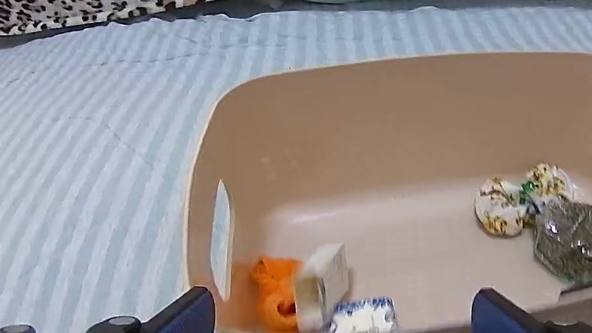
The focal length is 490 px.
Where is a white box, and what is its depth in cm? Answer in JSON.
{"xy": [322, 285], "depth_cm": 26.0}
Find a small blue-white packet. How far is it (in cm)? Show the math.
Position in the image: (365, 318)
Opposite edges: (330, 323), (395, 313)
Apparent span = sqrt((395 - 330)^2 + (323 - 313)^2) = 66 px
True span ≈ 3.7 cm
Distance from the camera = focal length * true span / apparent span = 490 * 3.7 / 66 = 27.5 cm
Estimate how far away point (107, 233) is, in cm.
34.1
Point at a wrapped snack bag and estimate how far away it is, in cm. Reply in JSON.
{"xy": [514, 195], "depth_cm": 34.6}
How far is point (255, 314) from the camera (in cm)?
27.8
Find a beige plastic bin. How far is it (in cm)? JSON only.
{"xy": [408, 102], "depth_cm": 33.4}
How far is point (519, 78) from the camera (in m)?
0.334
